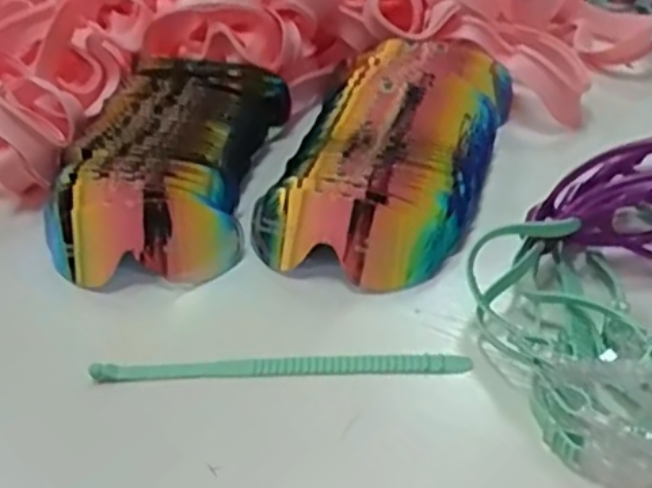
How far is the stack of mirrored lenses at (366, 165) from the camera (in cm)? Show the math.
Edge pixels: (438, 42), (285, 272)
Physical span ≈ 19.6 cm
Span in the image = √((438 - 285)² + (272 - 42)²) = 276 px
Focal length ≈ 790 px
Depth = focal length · physical span / span in the image = 790 · 19.6 / 276 = 56.1 cm
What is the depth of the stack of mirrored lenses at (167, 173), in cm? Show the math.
Edge pixels: (57, 270), (285, 83)
Physical span ≈ 21.1 cm
Span in the image = √((285 - 57)² + (270 - 83)²) = 295 px
Depth = focal length · physical span / span in the image = 790 · 21.1 / 295 = 56.5 cm
